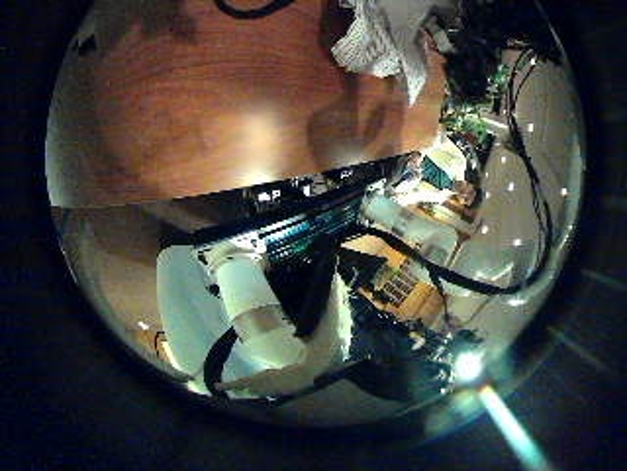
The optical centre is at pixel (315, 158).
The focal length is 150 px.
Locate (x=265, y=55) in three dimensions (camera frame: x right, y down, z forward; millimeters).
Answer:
(-52, -106, 130)

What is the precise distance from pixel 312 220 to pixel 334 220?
0.294ft

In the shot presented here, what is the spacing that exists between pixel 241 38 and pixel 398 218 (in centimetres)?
52.3

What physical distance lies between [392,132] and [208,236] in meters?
0.461

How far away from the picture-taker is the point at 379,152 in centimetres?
32.9

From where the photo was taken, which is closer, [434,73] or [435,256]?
[435,256]

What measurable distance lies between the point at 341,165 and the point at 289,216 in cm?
15.8

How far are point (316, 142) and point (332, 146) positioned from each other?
1.29 inches

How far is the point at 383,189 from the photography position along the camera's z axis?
1.706ft

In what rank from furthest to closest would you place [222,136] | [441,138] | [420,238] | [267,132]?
[441,138] > [420,238] > [267,132] > [222,136]

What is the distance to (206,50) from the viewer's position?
0.094 meters

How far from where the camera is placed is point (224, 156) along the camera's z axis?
0.141 m

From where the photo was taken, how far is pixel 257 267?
0.239m

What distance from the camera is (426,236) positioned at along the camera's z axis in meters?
0.326

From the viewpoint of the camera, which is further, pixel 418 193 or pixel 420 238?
pixel 418 193

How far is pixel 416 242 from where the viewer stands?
347 millimetres

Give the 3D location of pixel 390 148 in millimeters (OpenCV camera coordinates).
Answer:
(196, -28, 362)

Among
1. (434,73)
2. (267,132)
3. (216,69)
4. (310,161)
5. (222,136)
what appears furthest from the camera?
(434,73)

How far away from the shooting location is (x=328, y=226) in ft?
1.319

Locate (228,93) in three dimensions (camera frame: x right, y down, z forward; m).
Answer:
(-0.084, -0.063, 0.123)

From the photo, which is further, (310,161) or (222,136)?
(310,161)

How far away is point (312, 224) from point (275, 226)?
107 millimetres

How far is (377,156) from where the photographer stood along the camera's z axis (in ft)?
1.079
